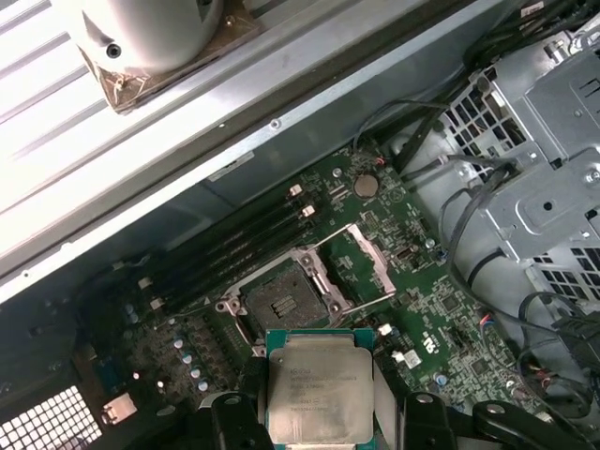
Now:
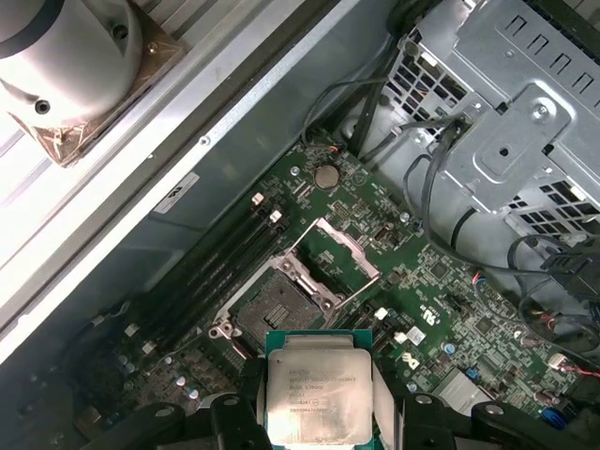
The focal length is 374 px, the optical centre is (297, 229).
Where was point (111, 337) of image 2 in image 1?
[123, 284]
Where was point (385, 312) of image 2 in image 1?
[389, 329]
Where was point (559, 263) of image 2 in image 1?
[571, 326]
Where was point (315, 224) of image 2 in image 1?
[346, 228]
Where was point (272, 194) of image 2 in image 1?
[309, 189]
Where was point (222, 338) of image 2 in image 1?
[227, 314]
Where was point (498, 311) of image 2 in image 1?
[497, 357]
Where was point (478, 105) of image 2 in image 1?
[534, 155]
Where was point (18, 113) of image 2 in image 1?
[88, 51]
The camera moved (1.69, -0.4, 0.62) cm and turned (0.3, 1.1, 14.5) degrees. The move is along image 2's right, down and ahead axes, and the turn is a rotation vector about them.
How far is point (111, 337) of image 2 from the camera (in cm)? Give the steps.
Same point in image 1: (123, 284)
Lens distortion: small
Corrected for the turn = (123, 284) rotated by (-0.3, -1.1, -14.5) degrees = (134, 330)
Shift in x = 134 - 111 = 23 px
Pixels from centre = 134 - 297 = -163 px
Depth = (focal length * move right - pixels from centre * move ahead) / shift = (374 * 1.69 - (-163) * 0.62) / 23 = (632.06 - (-101.06)) / 23 = 733.12 / 23 = 31.9 cm
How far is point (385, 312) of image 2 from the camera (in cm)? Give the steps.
Same point in image 1: (389, 329)
Lens distortion: small
Corrected for the turn = (389, 329) rotated by (-0.3, -1.1, -14.5) degrees = (404, 305)
Shift in x = 404 - 385 = 19 px
Pixels from centre = 404 - 297 = 107 px
Depth = (focal length * move right - pixels from centre * move ahead) / shift = (374 * 1.69 - 107 * 0.62) / 19 = (632.06 - 66.34) / 19 = 565.72 / 19 = 29.8 cm
